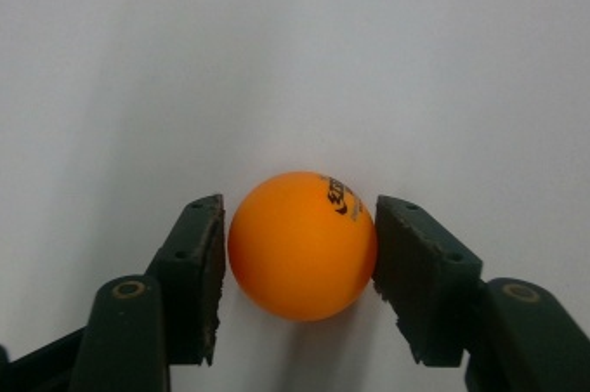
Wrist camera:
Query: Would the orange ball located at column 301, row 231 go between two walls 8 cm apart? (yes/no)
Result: yes
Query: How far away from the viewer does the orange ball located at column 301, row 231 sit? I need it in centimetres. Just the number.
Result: 8.0
